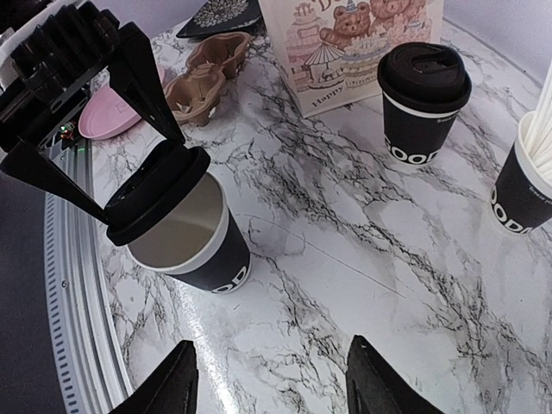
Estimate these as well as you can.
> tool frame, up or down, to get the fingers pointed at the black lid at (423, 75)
up
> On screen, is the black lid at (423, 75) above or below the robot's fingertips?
above
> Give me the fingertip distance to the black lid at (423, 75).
23.5 centimeters
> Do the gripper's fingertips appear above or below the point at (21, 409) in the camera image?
above
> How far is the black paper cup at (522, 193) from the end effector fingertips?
24.2 centimeters
